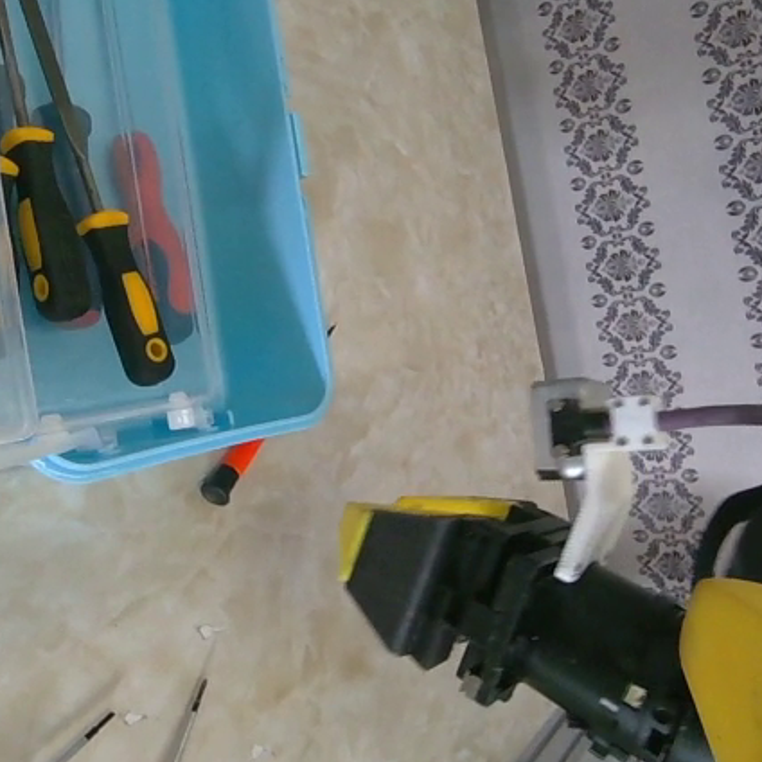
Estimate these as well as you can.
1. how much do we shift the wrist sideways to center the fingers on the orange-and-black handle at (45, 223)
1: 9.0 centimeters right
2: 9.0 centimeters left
2
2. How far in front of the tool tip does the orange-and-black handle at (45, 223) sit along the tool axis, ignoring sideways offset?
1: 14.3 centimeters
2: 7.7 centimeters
1
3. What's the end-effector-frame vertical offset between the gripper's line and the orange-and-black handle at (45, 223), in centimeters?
1.2 centimeters up
